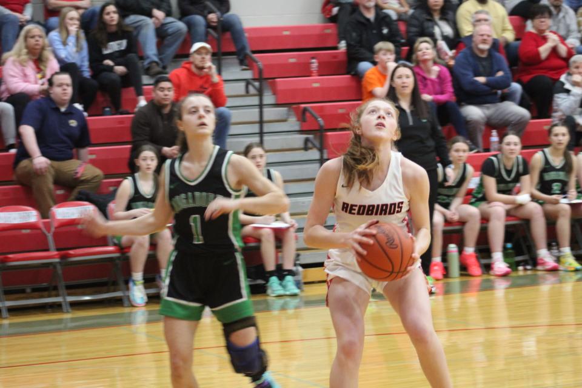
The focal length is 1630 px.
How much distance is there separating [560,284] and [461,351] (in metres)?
5.53

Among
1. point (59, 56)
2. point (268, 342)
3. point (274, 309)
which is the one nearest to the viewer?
point (268, 342)

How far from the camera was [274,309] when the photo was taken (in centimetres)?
1490

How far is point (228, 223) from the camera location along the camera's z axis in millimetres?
8031

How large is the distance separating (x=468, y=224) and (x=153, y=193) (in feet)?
12.6

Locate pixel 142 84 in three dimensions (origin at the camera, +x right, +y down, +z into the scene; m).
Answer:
(-1.75, -1.29, 19.11)

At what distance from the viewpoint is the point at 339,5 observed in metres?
22.9

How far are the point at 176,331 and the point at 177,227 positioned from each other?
605 millimetres

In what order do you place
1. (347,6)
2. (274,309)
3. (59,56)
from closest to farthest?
(274,309) < (59,56) < (347,6)

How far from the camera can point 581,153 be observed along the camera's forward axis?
1883cm

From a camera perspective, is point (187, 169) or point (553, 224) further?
point (553, 224)

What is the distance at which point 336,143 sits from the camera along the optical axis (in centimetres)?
1967

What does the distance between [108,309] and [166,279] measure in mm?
7811

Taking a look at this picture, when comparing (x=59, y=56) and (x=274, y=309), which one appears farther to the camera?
(x=59, y=56)

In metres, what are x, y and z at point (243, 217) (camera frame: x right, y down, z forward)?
(-0.48, 0.24, 16.37)

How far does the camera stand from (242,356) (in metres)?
7.93

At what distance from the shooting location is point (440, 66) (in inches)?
778

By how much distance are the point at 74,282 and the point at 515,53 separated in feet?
27.9

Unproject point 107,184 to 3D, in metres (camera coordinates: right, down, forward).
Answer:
(-1.96, -0.10, 17.34)

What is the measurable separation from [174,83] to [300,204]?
2054mm

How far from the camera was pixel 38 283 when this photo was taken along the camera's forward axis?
16656mm

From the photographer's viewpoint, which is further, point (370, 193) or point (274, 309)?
point (274, 309)

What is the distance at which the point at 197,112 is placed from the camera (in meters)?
8.08
